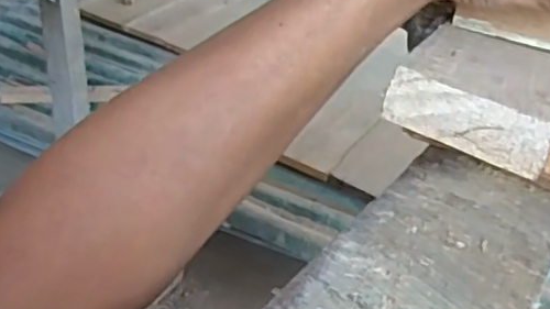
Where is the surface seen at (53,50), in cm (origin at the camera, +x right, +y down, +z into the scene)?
(-45.7, -21.5, 125.2)

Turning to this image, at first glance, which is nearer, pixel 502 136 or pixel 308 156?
pixel 502 136

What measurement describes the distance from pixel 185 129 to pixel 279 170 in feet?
4.163

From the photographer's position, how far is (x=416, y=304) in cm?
25.8

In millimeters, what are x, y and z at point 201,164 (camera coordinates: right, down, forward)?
(-31, 4, 265)

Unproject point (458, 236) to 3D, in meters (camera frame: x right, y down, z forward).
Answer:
(0.086, 0.038, 0.302)

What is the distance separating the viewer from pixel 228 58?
0.275 metres

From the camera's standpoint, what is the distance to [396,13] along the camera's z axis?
299 millimetres

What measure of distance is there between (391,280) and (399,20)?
12.4 centimetres

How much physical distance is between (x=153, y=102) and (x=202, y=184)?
41mm

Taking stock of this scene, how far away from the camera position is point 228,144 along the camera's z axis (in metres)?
0.269

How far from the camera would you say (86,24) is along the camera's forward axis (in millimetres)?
1878

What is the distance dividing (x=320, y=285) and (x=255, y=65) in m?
0.098

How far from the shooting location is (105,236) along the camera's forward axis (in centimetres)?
25.4

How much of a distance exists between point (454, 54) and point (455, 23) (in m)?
0.050

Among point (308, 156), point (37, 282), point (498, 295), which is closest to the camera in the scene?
point (37, 282)

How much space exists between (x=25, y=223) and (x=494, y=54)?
245mm

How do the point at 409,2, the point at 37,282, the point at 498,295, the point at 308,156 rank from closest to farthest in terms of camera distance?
the point at 37,282
the point at 498,295
the point at 409,2
the point at 308,156

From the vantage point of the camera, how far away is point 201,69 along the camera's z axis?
0.272 m

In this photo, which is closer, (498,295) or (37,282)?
(37,282)

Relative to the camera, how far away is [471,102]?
28.0 cm

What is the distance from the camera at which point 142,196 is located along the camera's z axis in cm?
25.6
